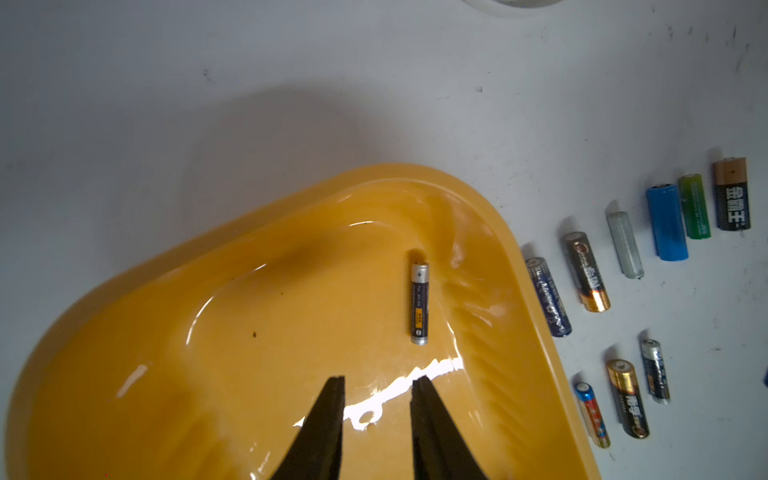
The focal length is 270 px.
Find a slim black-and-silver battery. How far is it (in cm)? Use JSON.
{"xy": [420, 269], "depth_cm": 15.0}
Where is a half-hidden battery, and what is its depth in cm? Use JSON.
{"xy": [540, 274], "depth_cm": 16.7}
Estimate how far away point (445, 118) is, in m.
0.16
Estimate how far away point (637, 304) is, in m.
0.19
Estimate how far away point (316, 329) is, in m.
0.15
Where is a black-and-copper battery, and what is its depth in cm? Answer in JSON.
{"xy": [622, 375], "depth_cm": 18.2}
